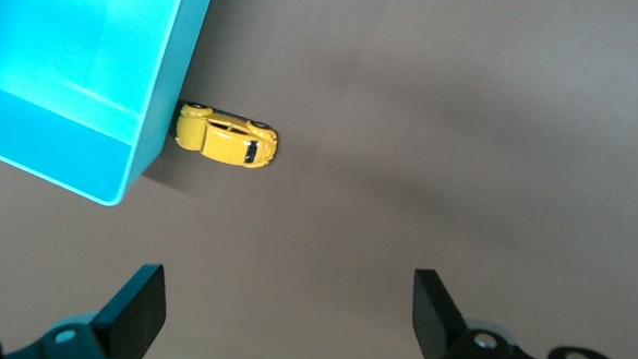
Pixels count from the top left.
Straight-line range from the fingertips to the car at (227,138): 27.3 centimetres.
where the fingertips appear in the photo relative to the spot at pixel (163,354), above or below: Above.
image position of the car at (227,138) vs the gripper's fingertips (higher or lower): Higher.
